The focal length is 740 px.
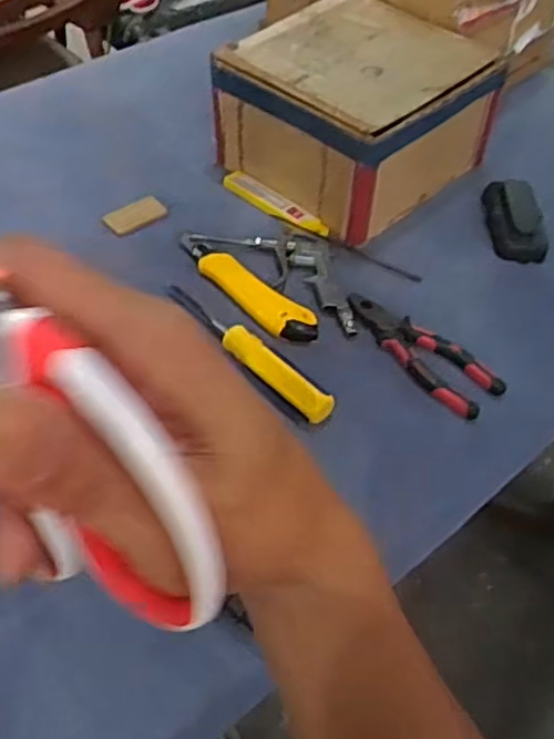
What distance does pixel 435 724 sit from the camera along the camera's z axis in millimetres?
287

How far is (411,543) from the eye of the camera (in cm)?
57.4

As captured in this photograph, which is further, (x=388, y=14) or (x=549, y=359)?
(x=388, y=14)

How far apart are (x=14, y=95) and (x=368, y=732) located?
2.877 feet

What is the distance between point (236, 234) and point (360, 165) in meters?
0.14

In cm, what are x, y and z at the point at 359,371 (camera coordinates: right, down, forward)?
(7.0, 0.2, 63.3)

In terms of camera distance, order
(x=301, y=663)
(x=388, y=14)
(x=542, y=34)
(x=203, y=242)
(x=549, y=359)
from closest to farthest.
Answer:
(x=301, y=663) → (x=549, y=359) → (x=203, y=242) → (x=388, y=14) → (x=542, y=34)

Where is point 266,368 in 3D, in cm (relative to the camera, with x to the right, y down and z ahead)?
(-0.9, -0.1, 60.7)

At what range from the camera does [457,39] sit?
790 millimetres

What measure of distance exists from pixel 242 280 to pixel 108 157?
255mm

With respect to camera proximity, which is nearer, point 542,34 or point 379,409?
point 379,409

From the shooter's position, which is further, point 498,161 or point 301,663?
point 498,161

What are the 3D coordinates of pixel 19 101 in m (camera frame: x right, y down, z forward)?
(-0.319, -0.332, 0.901)

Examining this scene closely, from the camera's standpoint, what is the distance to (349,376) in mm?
631

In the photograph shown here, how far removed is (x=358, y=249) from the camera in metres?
0.76

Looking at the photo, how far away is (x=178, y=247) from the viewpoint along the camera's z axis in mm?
730

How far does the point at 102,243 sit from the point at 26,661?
413mm

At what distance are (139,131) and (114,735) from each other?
63.4 cm

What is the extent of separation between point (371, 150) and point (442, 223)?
16.6 cm

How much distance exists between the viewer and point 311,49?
2.491 feet

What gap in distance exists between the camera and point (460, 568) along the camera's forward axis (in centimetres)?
132.2

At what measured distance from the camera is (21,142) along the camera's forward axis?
84.2 centimetres

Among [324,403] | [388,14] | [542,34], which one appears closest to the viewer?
[324,403]
